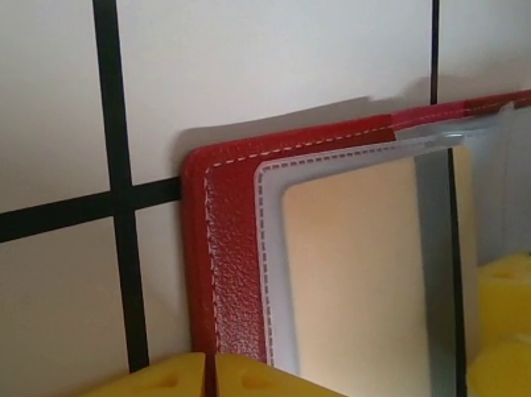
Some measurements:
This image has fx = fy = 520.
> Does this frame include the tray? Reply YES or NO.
NO
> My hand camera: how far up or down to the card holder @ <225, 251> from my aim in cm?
up: 2.1 centimeters
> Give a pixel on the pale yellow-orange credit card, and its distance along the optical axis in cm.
<357, 264>, 11.0 centimeters
